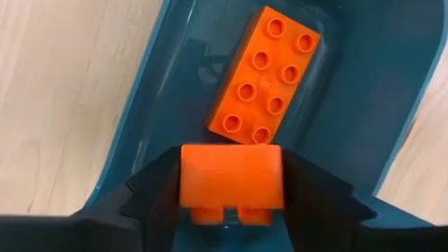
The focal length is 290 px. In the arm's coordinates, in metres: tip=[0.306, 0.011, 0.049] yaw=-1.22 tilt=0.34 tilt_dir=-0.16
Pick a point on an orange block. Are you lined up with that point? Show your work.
Orange block: at (233, 181)
Going straight down, the gripper lands at: (230, 160)
Error right in the image ≈ -0.004 m
Error up in the image ≈ -0.002 m
Image right, in the arm's axes = (cos(yaw), sin(yaw)) = (cos(-1.22), sin(-1.22)) = (0.344, -0.939)
Image up, in the arm's axes = (-sin(yaw), cos(yaw)) = (0.939, 0.344)
Move = error right × image right + error up × image up = -0.004 × (0.344, -0.939) + (-0.002) × (0.939, 0.344) = (-0.003, 0.003) m
Target = tip + move = (0.306, 0.011) + (-0.003, 0.003) = (0.303, 0.014) m
Distance to move = √((-0.003)² + 0.003²) = 0.004 m
Lined up (within 0.02 m)? 0.004 < 0.02, so yes
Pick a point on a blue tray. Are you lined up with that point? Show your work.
Blue tray: at (418, 80)
Going straight down, the gripper lands at: (230, 160)
Error right in the image ≈ 0.074 m
Error up in the image ≈ 0.029 m
Image right, in the arm's axes = (cos(yaw), sin(yaw)) = (cos(-1.22), sin(-1.22)) = (0.344, -0.939)
Image up, in the arm's axes = (-sin(yaw), cos(yaw)) = (0.939, 0.344)
Move = error right × image right + error up × image up = 0.074 × (0.344, -0.939) + 0.029 × (0.939, 0.344) = (0.053, -0.060) m
Target = tip + move = (0.306, 0.011) + (0.053, -0.060) = (0.359, -0.049) m
Distance to move = √(0.053² + (-0.060)²) = 0.080 m
Lined up (within 0.02 m)? 0.080 ≥ 0.02, so no
